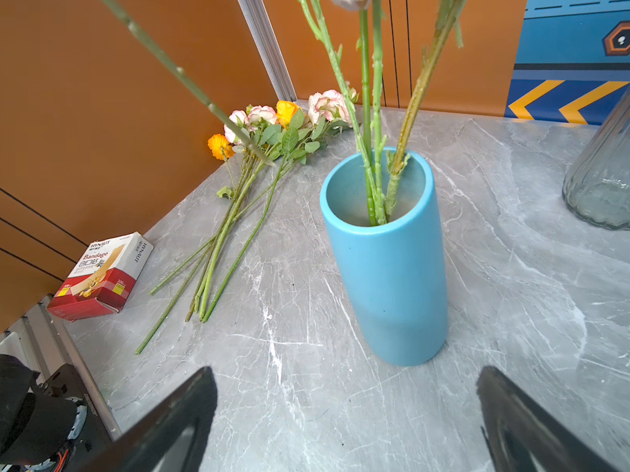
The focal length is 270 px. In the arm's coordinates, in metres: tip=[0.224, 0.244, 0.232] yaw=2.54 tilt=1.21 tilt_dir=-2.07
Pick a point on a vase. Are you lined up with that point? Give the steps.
Vase: pixel (391, 258)
Going straight down, the gripper lands at: (402, 442)
Error right in the picture: about 0.022 m (measured parallel to the ground, though from here the point appears left of the landing spot)
Error up in the picture: about 0.066 m
Picture right, in the arm's axes = (cos(yaw), sin(yaw)) = (cos(2.54), sin(2.54)) = (-0.824, 0.566)
Picture up, in the arm's axes = (-sin(yaw), cos(yaw)) = (-0.566, -0.824)
Move = error right * picture right + error up * picture up = 0.022 * (-0.824, 0.566) + 0.066 * (-0.566, -0.824) = (-0.055, -0.042) m
Goal = tip + move = (0.224, 0.244) + (-0.055, -0.042) = (0.169, 0.202) m
Distance to move = sqrt((-0.055)^2 + (-0.042)^2) = 0.069 m
Lined up (within 0.02 m)? 0.069 >= 0.02, so no
